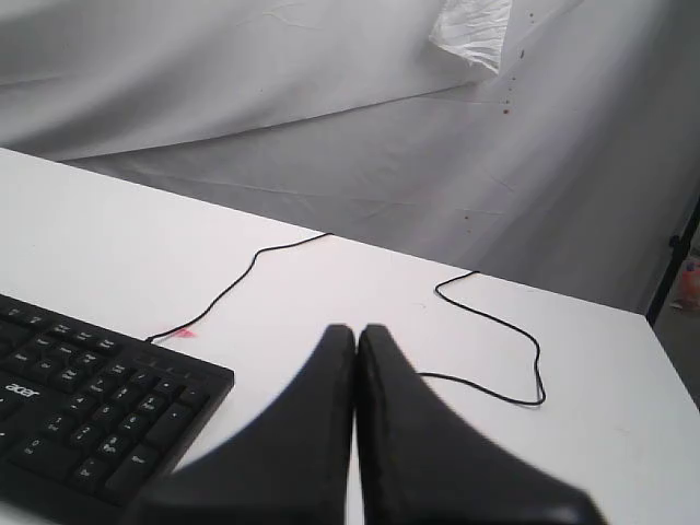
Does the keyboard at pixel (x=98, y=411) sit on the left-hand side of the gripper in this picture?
Yes
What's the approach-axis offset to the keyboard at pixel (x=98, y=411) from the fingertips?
Approximately 0.184 m
